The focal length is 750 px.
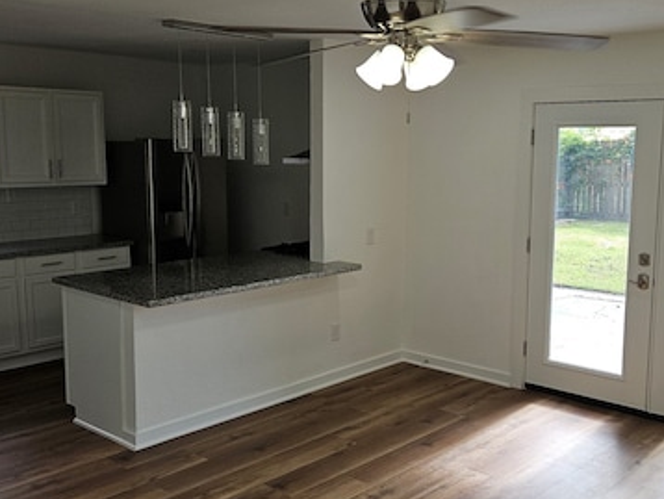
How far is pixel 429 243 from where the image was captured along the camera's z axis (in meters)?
5.54

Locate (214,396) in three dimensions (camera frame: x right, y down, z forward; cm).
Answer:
(-70, 87, 453)

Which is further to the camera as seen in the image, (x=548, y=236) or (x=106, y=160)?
(x=106, y=160)

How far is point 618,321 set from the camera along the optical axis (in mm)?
4658

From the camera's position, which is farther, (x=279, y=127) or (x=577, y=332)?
(x=279, y=127)

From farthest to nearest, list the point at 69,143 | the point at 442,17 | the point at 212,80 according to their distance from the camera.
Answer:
1. the point at 212,80
2. the point at 69,143
3. the point at 442,17

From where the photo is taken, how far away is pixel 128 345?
162 inches

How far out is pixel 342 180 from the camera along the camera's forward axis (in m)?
5.14

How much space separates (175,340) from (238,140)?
1.33 m

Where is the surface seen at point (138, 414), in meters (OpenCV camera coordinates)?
(-1.05, 0.90, 4.16)

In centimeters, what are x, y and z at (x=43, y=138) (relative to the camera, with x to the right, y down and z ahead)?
(-214, -83, 573)

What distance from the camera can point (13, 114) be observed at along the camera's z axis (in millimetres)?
5556

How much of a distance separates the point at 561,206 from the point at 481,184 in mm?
602

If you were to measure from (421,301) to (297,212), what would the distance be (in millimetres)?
1615

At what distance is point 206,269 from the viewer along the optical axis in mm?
4774

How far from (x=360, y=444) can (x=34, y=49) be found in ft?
12.9

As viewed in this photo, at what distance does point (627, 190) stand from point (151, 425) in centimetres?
312

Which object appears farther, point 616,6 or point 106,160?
point 106,160

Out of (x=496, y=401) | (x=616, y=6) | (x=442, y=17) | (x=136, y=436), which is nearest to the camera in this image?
(x=442, y=17)

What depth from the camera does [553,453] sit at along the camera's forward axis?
4.08 m

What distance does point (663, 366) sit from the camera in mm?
4468

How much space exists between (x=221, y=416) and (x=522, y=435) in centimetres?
179

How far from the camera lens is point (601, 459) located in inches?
157
